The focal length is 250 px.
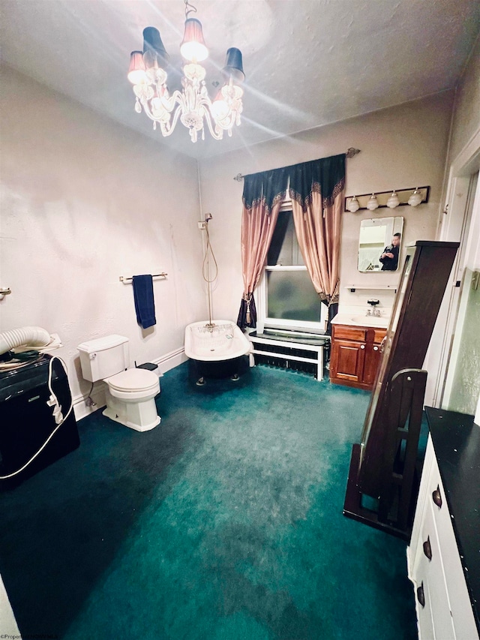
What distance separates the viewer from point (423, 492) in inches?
41.9

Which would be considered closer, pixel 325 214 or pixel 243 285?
pixel 325 214

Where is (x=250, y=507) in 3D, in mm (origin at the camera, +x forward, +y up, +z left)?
(1477, -1110, -60)

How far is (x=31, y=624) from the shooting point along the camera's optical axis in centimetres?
102

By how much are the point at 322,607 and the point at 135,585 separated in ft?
2.73

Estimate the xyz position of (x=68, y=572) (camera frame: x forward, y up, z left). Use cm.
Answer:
(119, -121, 82)

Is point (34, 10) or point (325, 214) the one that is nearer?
point (34, 10)

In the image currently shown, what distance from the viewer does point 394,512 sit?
4.64 ft

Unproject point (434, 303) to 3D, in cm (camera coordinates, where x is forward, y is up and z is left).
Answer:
(108, 7, -84)

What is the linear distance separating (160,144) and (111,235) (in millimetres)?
1329

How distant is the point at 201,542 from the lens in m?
1.30

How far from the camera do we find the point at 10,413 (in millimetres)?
1574

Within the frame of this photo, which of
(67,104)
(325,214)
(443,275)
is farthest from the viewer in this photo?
(325,214)

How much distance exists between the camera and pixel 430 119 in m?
2.27

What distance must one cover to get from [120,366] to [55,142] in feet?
6.41

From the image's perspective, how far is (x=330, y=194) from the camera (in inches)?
108

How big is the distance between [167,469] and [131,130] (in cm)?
319

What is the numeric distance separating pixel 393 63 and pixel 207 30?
1333mm

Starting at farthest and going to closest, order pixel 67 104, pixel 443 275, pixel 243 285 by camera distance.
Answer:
pixel 243 285
pixel 67 104
pixel 443 275

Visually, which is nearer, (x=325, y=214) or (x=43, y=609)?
(x=43, y=609)

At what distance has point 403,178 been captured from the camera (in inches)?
97.7

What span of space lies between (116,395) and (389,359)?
6.72ft

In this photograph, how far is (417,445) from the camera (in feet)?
4.01
